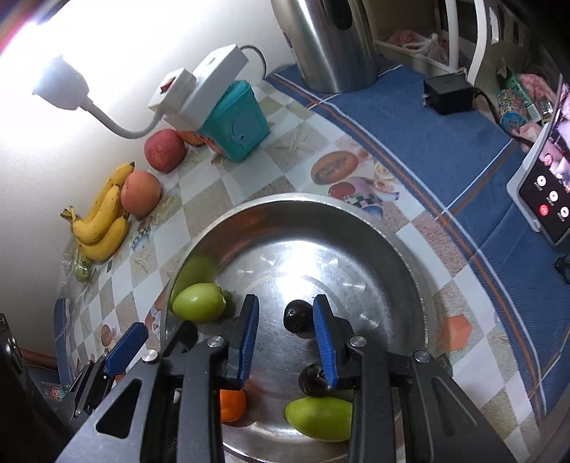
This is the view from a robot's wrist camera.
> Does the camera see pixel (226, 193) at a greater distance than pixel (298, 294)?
yes
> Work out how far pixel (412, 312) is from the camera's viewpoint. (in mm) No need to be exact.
127 mm
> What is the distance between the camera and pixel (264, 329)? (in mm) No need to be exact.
185 mm
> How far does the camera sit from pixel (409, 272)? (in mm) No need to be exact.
129 mm
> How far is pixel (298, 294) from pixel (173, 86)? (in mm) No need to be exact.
227 mm
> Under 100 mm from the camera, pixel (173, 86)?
no
